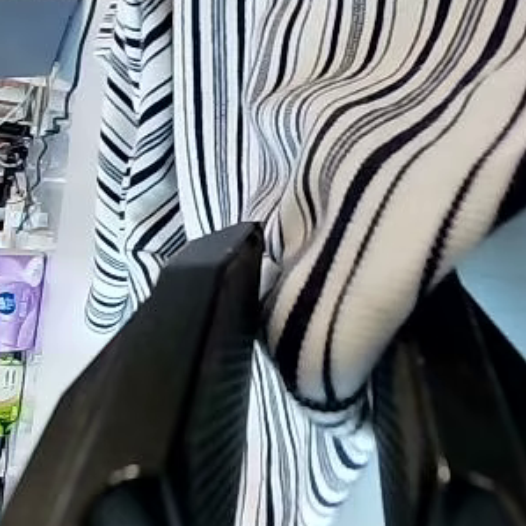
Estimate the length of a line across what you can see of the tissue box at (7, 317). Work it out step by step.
Real size ≈ 12.3 cm
Endpoints: (3, 351), (16, 254)
Size in the image = √((16 − 3)² + (351 − 254)²) = 98 px
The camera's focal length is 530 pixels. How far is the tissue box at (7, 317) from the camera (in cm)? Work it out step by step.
Depth = focal length × real size / size in the image = 530 × 12.3 / 98 = 66.5 cm
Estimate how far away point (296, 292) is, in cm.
7.4
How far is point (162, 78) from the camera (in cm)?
23.8
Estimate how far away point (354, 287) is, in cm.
6.7
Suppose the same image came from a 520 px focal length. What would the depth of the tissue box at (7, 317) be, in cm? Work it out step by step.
Depth = focal length × real size / size in the image = 520 × 12.3 / 98 = 65.3 cm
